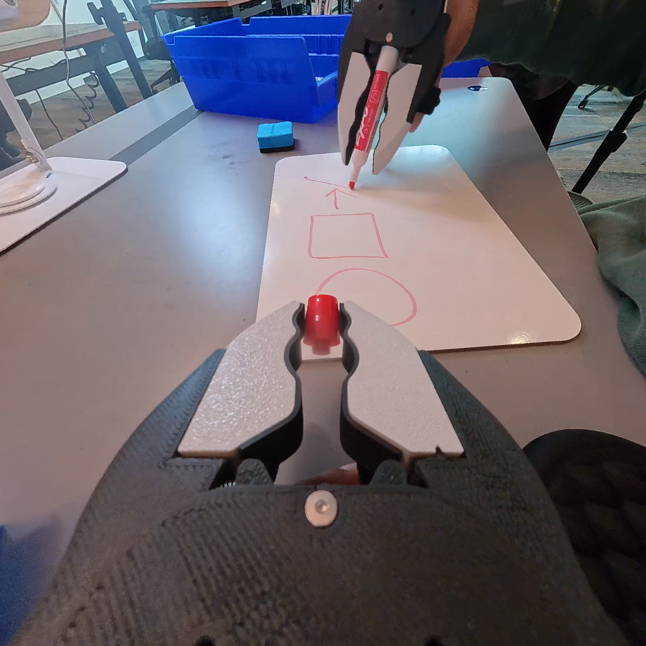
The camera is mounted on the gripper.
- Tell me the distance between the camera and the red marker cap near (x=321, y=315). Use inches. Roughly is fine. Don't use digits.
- Five inches.
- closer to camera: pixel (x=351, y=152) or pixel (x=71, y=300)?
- Pixel (x=71, y=300).
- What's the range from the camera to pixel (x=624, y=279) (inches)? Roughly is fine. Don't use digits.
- Eight inches.
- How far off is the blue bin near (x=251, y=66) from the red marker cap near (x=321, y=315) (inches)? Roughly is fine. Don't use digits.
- Twenty inches.
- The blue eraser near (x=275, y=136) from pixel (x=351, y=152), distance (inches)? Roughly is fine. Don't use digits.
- Six inches.
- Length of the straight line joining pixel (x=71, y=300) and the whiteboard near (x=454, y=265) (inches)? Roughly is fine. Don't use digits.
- Thirteen inches.
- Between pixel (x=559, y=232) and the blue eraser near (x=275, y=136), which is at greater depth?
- The blue eraser near (x=275, y=136).
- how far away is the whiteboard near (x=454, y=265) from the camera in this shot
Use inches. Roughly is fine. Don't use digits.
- Nine inches.
